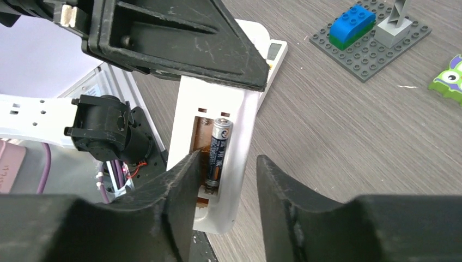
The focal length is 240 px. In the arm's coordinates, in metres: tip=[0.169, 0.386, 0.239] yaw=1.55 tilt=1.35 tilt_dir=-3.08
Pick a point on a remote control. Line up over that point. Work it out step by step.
Remote control: pixel (243, 123)
Spot straight below the gripper: (227, 158)
Gap right in the picture ≈ 0.015 m
Gap up in the picture ≈ 0.014 m
Picture right, in the arm's axes = (cos(yaw), sin(yaw)) = (cos(1.55), sin(1.55)) = (0.021, 1.000)
Picture up, in the arm's axes = (-sin(yaw), cos(yaw)) = (-1.000, 0.021)
Move = gap right × picture right + gap up × picture up = 0.015 × (0.021, 1.000) + 0.014 × (-1.000, 0.021) = (-0.014, 0.015) m
Goal = tip + move = (0.169, 0.386) + (-0.014, 0.015) = (0.155, 0.401) m
Distance to move = √((-0.014)² + 0.015²) = 0.021 m
Lined up before moving (within 0.02 m)? 0.021 ≥ 0.02, so no
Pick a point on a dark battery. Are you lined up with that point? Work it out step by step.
Dark battery: pixel (219, 148)
Spot straight below the gripper: (227, 158)
Gap right in the picture ≈ 0.001 m
Gap up in the picture ≈ 0.000 m
Picture right, in the arm's axes = (cos(yaw), sin(yaw)) = (cos(1.55), sin(1.55)) = (0.021, 1.000)
Picture up, in the arm's axes = (-sin(yaw), cos(yaw)) = (-1.000, 0.021)
Move = gap right × picture right + gap up × picture up = 0.001 × (0.021, 1.000) + 0.000 × (-1.000, 0.021) = (0.000, 0.001) m
Goal = tip + move = (0.169, 0.386) + (0.000, 0.001) = (0.169, 0.387) m
Distance to move = √(0.000² + 0.001²) = 0.001 m
Lined up (within 0.02 m)? 0.001 < 0.02, so yes
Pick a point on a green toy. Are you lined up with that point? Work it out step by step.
Green toy: pixel (450, 79)
Spot straight below the gripper: (227, 158)
Gap right in the picture ≈ 0.240 m
Gap up in the picture ≈ 0.151 m
Picture right, in the arm's axes = (cos(yaw), sin(yaw)) = (cos(1.55), sin(1.55)) = (0.021, 1.000)
Picture up, in the arm's axes = (-sin(yaw), cos(yaw)) = (-1.000, 0.021)
Move = gap right × picture right + gap up × picture up = 0.240 × (0.021, 1.000) + 0.151 × (-1.000, 0.021) = (-0.146, 0.243) m
Goal = tip + move = (0.169, 0.386) + (-0.146, 0.243) = (0.023, 0.629) m
Distance to move = √((-0.146)² + 0.243²) = 0.283 m
Lined up (within 0.02 m)? 0.283 ≥ 0.02, so no
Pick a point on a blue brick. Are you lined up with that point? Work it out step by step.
Blue brick: pixel (353, 24)
Spot straight below the gripper: (227, 158)
Gap right in the picture ≈ 0.141 m
Gap up in the picture ≈ 0.255 m
Picture right, in the arm's axes = (cos(yaw), sin(yaw)) = (cos(1.55), sin(1.55)) = (0.021, 1.000)
Picture up, in the arm's axes = (-sin(yaw), cos(yaw)) = (-1.000, 0.021)
Move = gap right × picture right + gap up × picture up = 0.141 × (0.021, 1.000) + 0.255 × (-1.000, 0.021) = (-0.252, 0.146) m
Goal = tip + move = (0.169, 0.386) + (-0.252, 0.146) = (-0.083, 0.532) m
Distance to move = √((-0.252)² + 0.146²) = 0.291 m
Lined up (within 0.02 m)? 0.291 ≥ 0.02, so no
